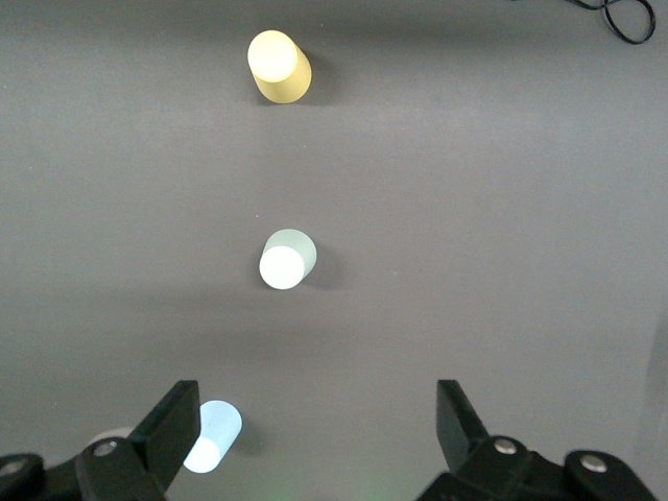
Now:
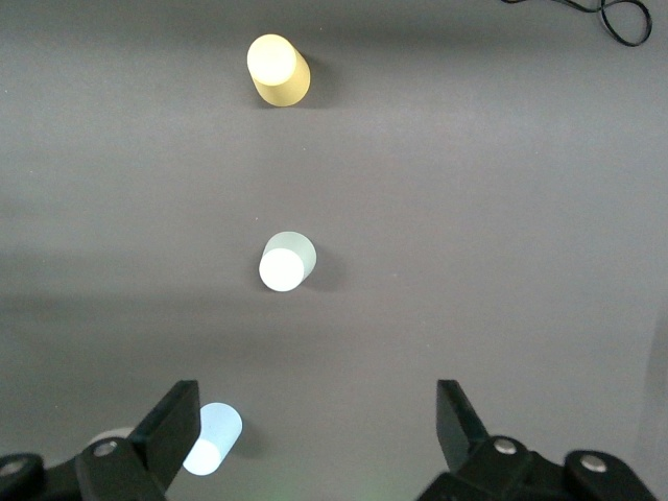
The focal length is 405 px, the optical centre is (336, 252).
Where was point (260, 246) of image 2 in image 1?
[260, 244]
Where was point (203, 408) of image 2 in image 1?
[202, 406]
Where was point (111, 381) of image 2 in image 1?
[110, 378]
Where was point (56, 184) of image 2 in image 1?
[56, 180]
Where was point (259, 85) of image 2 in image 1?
[260, 81]
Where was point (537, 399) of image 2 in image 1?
[537, 398]
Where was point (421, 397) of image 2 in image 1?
[421, 395]
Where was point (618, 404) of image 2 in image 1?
[618, 403]
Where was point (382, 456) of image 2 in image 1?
[382, 454]
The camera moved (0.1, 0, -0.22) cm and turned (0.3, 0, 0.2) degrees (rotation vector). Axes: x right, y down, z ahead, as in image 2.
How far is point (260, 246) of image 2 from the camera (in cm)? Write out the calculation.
In image 1: (260, 244)
Lens distortion: small
With the camera's turn undone = (260, 244) rotated by (-0.3, 0, -0.2) degrees = (260, 246)
Shift in x = 260 - 260 = 0 px, too small to triangulate
Depth ≈ 59.4 cm
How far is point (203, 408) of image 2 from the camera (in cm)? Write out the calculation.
In image 1: (202, 406)
Lens distortion: small
With the camera's turn undone = (202, 406) rotated by (-0.3, 0, -0.2) degrees = (202, 409)
Shift in x = 202 - 203 = -1 px, too small to triangulate
Depth ≈ 63.8 cm
